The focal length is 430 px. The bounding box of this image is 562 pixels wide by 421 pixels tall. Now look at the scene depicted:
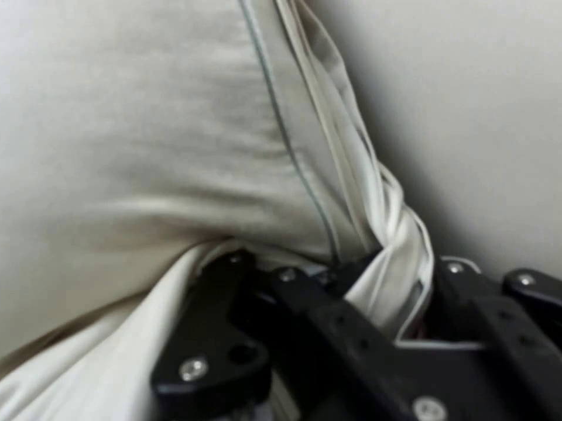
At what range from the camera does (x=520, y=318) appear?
0.303ft

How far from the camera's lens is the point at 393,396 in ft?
0.230

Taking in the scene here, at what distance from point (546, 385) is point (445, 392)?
0.018 metres

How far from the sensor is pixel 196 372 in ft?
0.282

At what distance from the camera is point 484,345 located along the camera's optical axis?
0.092 meters

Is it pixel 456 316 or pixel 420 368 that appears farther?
pixel 456 316

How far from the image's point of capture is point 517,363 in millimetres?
78

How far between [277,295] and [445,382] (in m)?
0.049

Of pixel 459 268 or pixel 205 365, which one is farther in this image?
pixel 459 268

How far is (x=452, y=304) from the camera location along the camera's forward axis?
11.2 centimetres

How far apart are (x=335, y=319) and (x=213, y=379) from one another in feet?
0.090

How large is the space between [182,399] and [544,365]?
6.7 centimetres

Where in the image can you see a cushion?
(82, 147)

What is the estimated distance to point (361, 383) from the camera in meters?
0.076

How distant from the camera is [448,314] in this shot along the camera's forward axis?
115mm

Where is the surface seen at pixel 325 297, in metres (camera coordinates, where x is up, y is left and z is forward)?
(-0.022, -0.011, 0.108)

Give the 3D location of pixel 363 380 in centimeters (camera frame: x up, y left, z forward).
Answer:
(-3.0, -1.5, 7.6)
